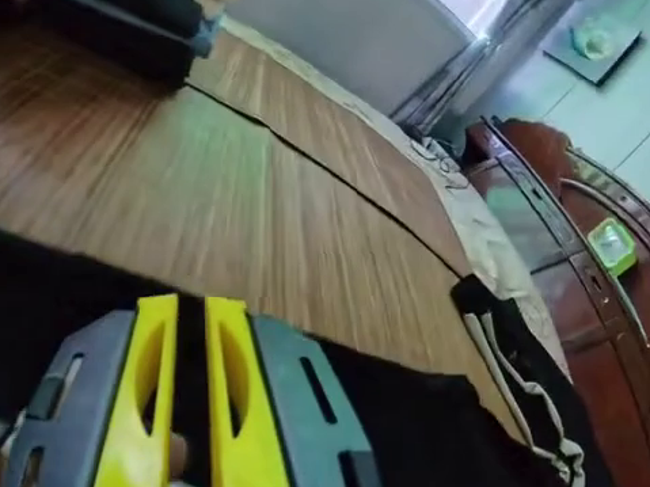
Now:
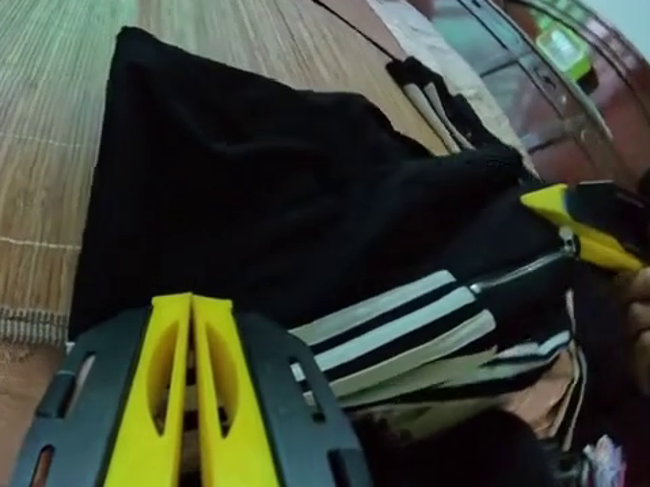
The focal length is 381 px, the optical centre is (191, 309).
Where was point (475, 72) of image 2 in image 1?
[527, 270]
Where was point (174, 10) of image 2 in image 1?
[293, 282]
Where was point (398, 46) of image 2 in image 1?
[461, 253]
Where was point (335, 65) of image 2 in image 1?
[411, 316]
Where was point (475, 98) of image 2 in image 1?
[524, 300]
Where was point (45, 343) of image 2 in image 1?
out of view
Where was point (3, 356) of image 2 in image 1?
out of view
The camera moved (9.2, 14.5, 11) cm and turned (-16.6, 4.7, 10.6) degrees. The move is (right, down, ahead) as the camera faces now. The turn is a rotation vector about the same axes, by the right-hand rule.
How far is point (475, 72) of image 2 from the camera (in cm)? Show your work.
Same point in image 1: (527, 270)
Lens distortion: too large to triangulate
Estimated depth ≈ 97.7 cm
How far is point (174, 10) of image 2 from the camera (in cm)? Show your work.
Same point in image 1: (293, 282)
Lens distortion: too large to triangulate
Estimated depth ≈ 35.6 cm
